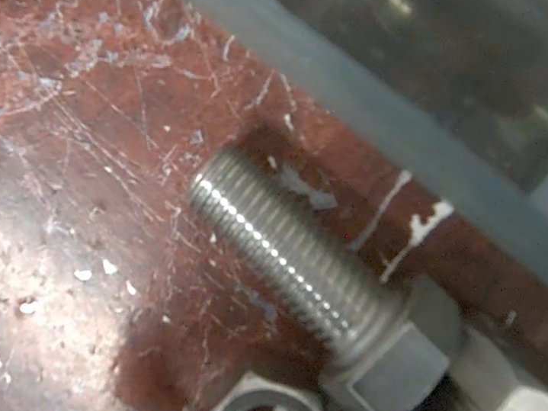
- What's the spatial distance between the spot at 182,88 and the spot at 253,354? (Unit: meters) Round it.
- 0.05 m or so.
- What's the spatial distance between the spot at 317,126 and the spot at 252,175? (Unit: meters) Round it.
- 0.02 m or so.
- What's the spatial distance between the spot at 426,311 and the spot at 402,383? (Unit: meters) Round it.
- 0.01 m or so.
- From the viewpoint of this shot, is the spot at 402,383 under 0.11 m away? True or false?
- True.
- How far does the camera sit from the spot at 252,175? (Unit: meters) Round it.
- Roughly 0.09 m from the viewpoint.
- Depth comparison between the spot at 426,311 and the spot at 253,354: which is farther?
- I'd go with the spot at 253,354.
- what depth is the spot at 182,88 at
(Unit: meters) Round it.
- Estimated at 0.10 m.
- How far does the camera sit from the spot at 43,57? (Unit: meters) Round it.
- The camera is 0.10 m from the spot at 43,57.
